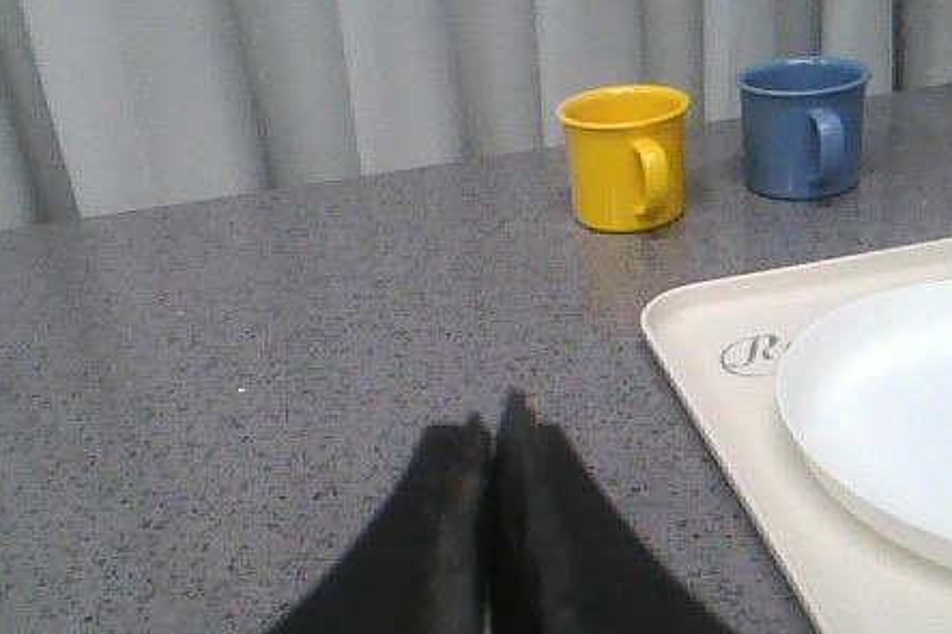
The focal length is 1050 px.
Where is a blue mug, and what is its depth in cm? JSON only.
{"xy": [804, 102], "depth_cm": 60.5}
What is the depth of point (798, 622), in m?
0.329
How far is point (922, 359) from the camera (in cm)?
45.2
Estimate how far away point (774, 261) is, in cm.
56.6
